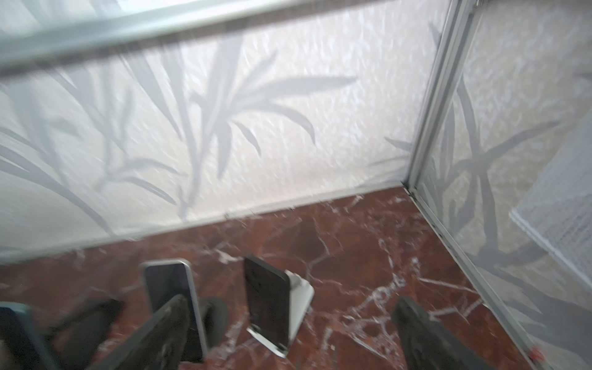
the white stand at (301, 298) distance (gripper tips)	294 mm
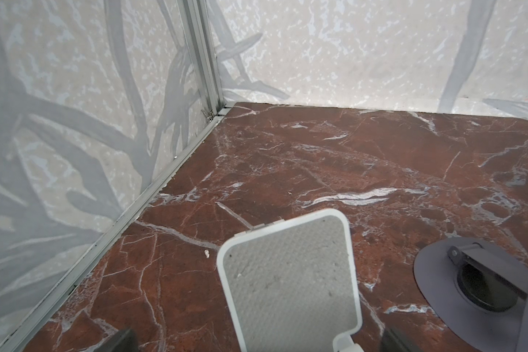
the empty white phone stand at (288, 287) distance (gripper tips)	32 mm
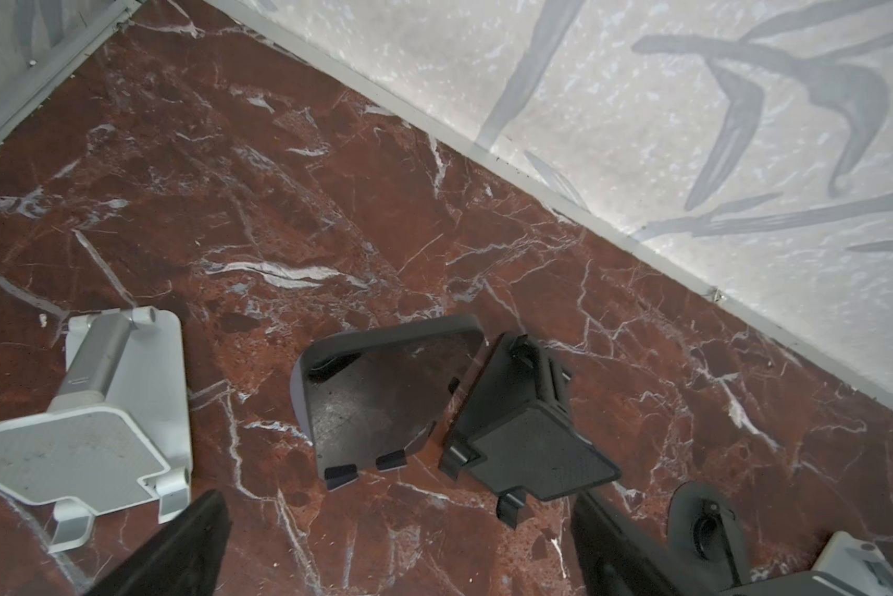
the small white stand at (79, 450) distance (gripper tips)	165 mm
